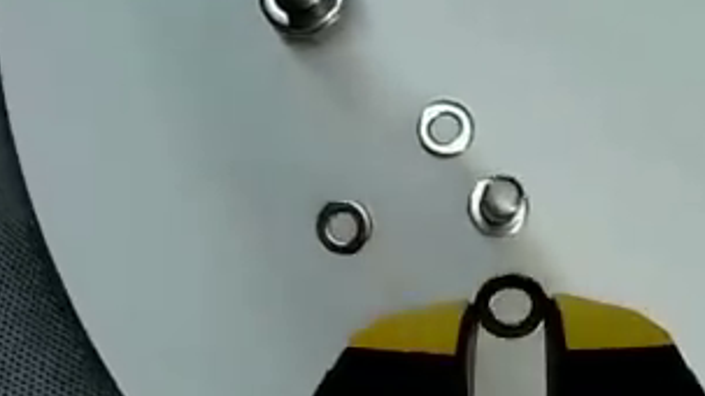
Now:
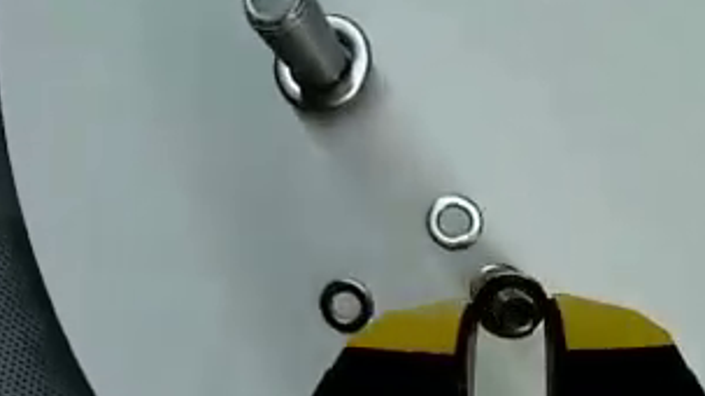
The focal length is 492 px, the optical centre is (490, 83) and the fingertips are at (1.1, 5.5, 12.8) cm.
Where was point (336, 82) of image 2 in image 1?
[318, 3]
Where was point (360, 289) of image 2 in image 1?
[358, 209]
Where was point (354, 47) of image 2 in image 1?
out of view
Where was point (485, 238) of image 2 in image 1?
[477, 144]
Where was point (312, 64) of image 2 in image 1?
out of view
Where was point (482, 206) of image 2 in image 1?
[473, 113]
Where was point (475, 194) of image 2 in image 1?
[465, 102]
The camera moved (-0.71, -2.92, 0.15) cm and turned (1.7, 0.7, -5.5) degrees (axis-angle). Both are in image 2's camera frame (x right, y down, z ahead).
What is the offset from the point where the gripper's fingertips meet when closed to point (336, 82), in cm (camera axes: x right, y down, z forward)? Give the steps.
Same point in image 1: (318, 3)
Lens distortion: too large to triangulate
Estimated depth ≈ 16.4 cm
Right of the camera ≈ -5.3 cm
Down from the camera ≈ 0.0 cm
Offset = (right, down, depth) - fingertips = (-5.3, 0.0, 16.4) - (1.1, 5.5, 12.8) = (-6.4, -5.5, 3.6) cm
Would closing now pinch that exact spot? no
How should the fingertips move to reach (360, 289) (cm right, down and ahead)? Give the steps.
Same point in image 1: (358, 209)
Lens distortion: too large to triangulate
Estimated depth ≈ 15.7 cm
Right of the camera ≈ -4.5 cm
Down from the camera ≈ 7.2 cm
Offset = (right, down, depth) - fingertips = (-4.5, 7.2, 15.7) - (1.1, 5.5, 12.8) = (-5.6, 1.7, 2.9) cm
Would closing now pinch that exact spot? no
